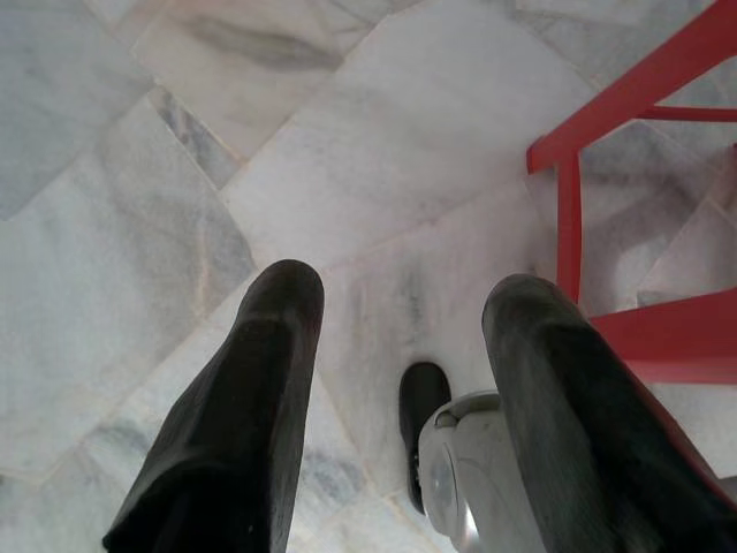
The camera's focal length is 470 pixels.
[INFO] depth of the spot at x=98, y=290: 26.9 in
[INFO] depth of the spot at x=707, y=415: 24.9 in
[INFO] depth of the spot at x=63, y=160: 28.0 in
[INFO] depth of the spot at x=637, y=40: 27.3 in
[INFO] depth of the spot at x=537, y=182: 26.4 in
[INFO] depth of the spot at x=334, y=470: 25.1 in
